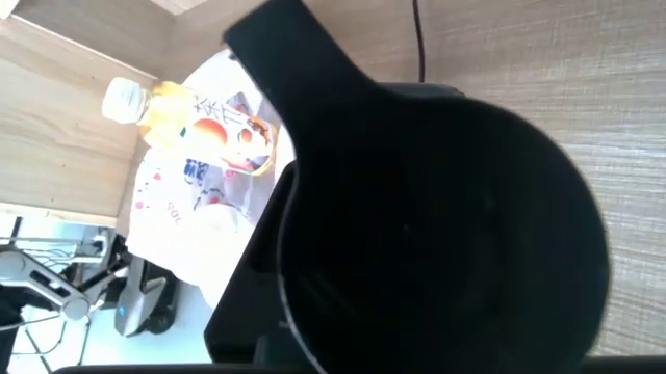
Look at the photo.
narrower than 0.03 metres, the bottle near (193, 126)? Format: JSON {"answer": false}
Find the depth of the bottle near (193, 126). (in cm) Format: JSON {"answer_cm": 33.6}
